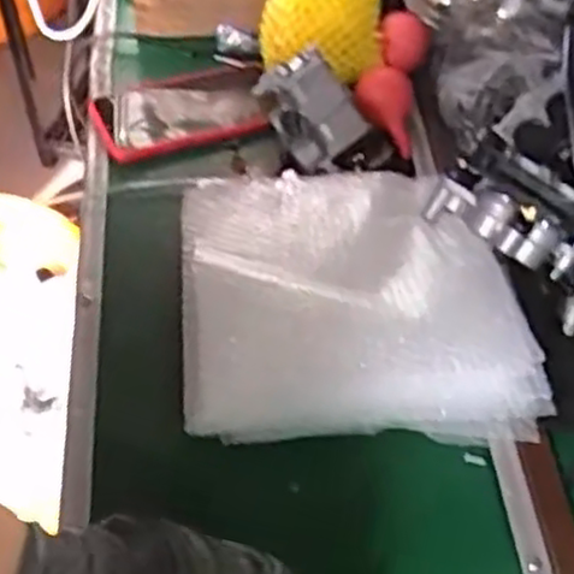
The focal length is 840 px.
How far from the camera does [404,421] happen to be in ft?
1.685

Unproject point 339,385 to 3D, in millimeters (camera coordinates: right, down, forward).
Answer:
(32, 60, 500)

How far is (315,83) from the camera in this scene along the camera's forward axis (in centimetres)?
65.7

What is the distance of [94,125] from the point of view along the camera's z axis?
699 millimetres

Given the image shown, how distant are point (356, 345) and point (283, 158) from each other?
24.6cm

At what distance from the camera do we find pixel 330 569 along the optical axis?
0.475 m

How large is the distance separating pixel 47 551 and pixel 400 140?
48.1cm

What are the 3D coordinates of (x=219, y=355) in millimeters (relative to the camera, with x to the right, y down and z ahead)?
(-41, 43, 515)

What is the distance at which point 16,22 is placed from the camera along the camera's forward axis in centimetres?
157.4

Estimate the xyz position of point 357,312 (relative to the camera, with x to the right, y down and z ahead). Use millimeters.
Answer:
(44, 16, 515)

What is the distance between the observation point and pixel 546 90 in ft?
2.129

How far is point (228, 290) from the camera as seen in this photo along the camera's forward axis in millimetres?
547

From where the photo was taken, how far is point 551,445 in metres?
0.526

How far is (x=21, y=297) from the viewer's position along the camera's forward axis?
123.1 cm

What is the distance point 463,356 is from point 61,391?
0.754 m

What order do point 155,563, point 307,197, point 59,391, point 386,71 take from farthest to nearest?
point 59,391
point 386,71
point 307,197
point 155,563

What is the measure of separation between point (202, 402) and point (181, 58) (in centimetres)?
39.1

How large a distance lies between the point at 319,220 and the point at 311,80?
0.127m

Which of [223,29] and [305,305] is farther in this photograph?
[223,29]

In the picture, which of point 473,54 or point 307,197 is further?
point 473,54

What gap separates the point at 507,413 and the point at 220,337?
183 millimetres

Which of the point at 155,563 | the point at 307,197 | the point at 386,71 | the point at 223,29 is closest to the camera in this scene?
the point at 155,563

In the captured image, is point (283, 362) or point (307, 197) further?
point (307, 197)
